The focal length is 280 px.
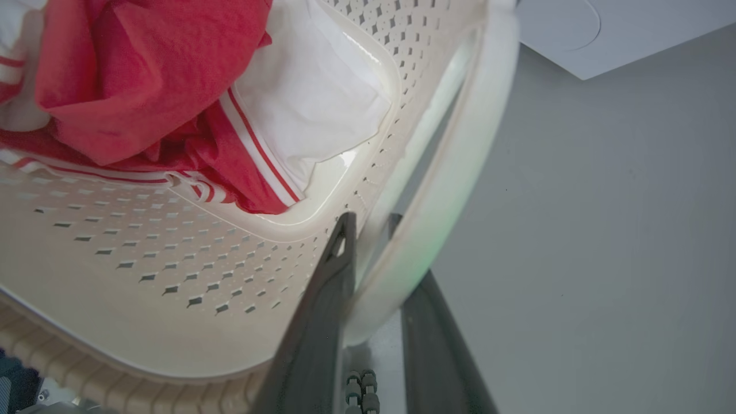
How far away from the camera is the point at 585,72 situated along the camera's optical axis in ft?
1.241

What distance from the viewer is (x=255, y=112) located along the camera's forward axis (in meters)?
0.251

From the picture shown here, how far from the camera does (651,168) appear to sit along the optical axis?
433 mm

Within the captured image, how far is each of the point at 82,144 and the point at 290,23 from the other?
0.590ft

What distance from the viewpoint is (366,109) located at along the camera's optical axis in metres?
0.254

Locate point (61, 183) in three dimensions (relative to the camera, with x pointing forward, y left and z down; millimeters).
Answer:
(190, 215, -15)

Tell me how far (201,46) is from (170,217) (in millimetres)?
131

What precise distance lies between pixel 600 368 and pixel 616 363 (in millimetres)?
29

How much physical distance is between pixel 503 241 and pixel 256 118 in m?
0.384

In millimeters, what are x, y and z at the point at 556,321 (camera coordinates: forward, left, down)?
(443, -304, 187)

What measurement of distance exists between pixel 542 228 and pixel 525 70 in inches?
9.58

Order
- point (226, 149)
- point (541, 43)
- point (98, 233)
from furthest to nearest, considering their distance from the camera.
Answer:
point (541, 43) > point (226, 149) > point (98, 233)

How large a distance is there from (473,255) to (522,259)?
7.9 cm

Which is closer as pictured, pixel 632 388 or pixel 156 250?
pixel 156 250

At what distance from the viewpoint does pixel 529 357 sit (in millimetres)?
443

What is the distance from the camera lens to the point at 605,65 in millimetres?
350

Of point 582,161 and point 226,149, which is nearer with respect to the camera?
point 226,149

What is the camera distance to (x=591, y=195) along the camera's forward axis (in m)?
0.436

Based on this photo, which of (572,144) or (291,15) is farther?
(572,144)

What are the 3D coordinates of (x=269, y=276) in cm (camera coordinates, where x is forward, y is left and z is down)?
(20.6, 7.0, 5.2)

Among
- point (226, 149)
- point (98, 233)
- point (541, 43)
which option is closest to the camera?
point (98, 233)

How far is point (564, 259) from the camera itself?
1.443ft

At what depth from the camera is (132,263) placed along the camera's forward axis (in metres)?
0.176
